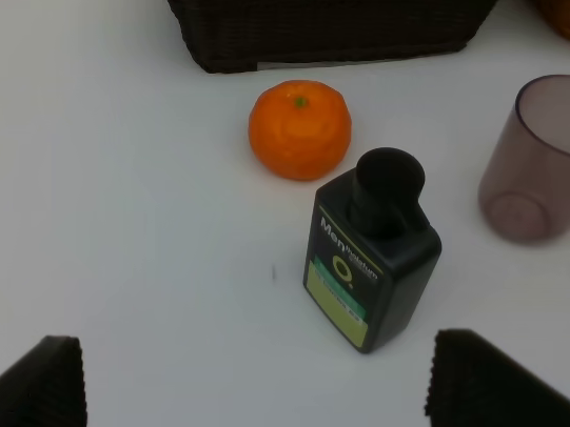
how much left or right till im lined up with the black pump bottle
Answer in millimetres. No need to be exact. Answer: right 63
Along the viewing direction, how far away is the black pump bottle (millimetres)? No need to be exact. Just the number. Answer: 319
